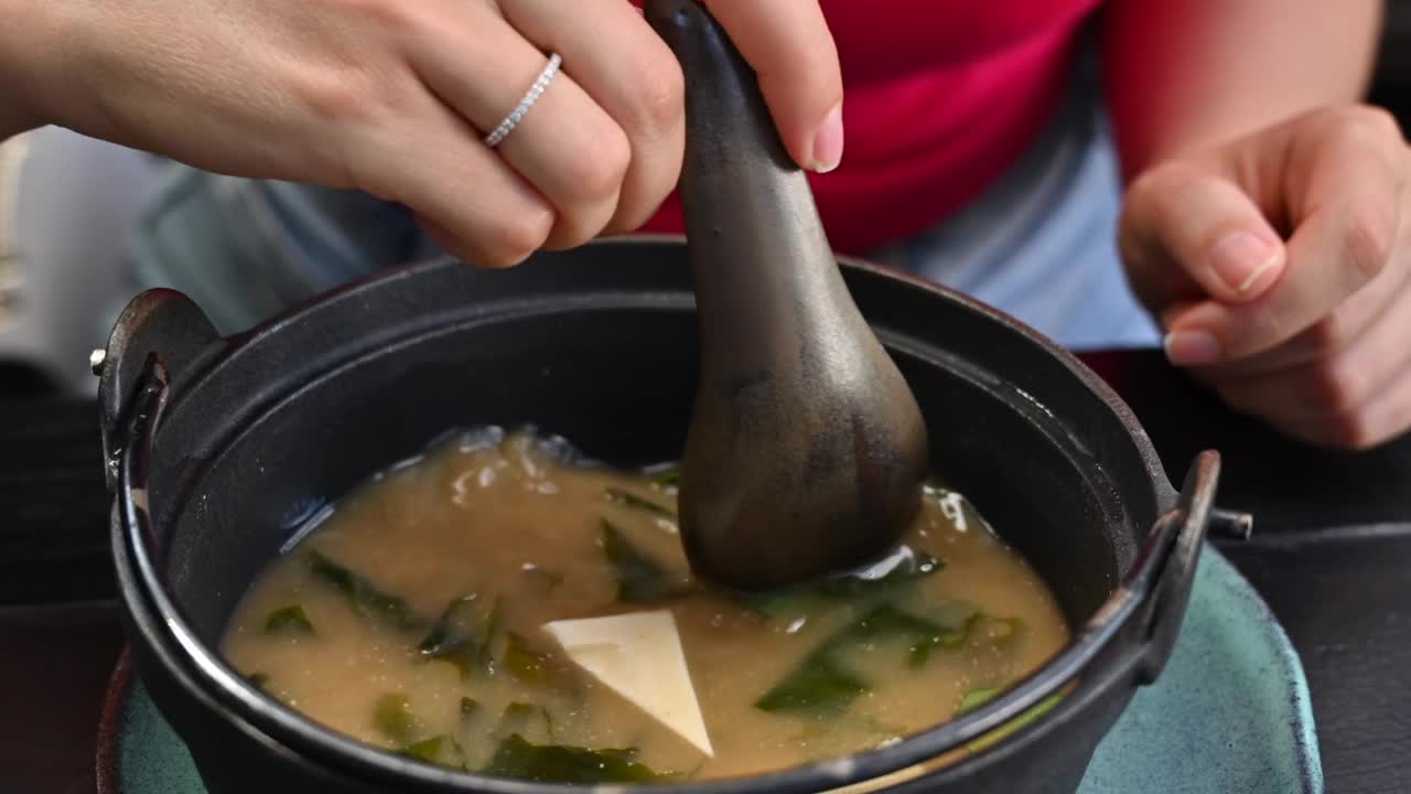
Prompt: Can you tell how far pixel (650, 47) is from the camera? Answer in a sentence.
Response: The estimated depth of pixel (650, 47) from the camera is 35.8 centimeters.

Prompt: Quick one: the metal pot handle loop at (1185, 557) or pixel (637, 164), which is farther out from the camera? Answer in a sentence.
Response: Of the two, pixel (637, 164) and the metal pot handle loop at (1185, 557), the farther is pixel (637, 164).

